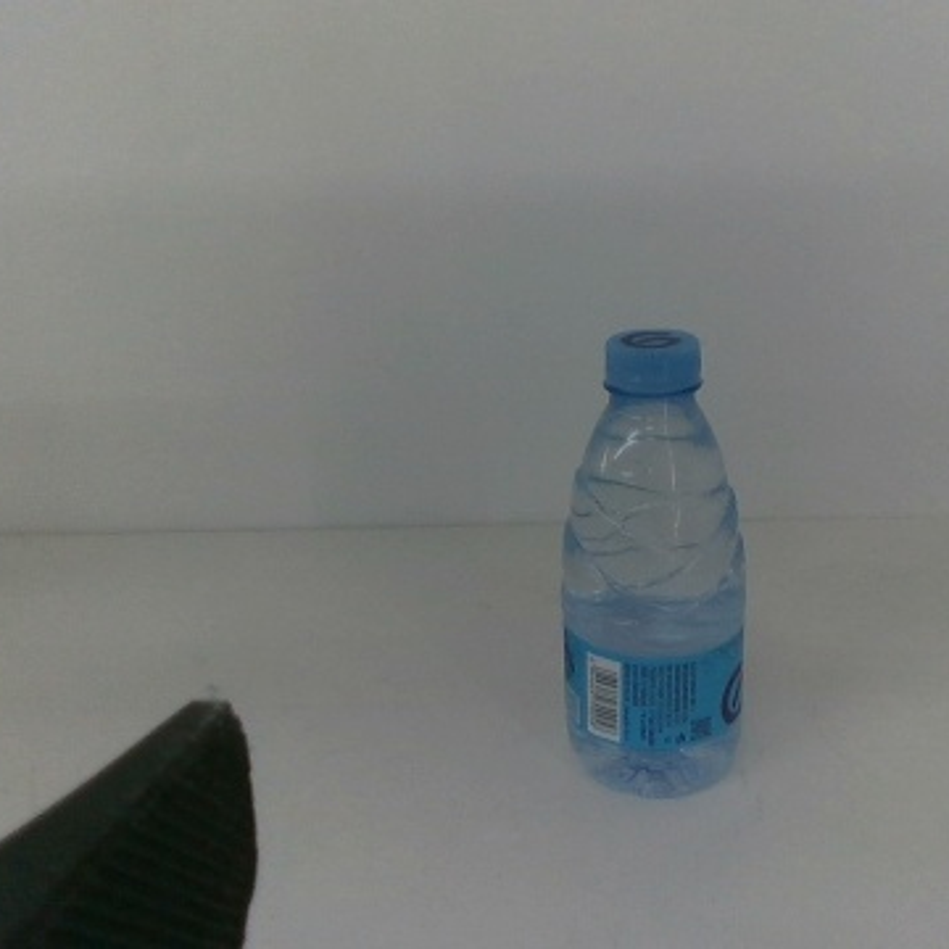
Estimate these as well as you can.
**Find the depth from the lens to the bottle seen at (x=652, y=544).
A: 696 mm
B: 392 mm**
B

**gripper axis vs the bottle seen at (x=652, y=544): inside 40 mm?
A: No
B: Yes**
A

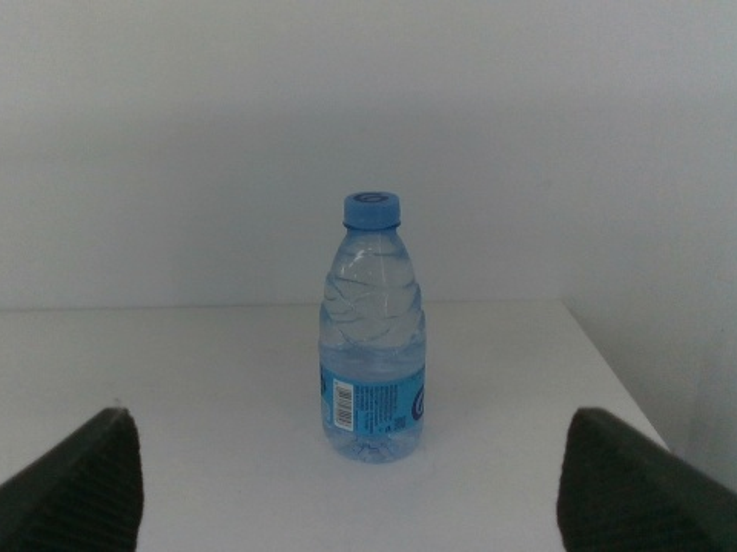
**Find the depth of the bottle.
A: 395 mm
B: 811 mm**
A

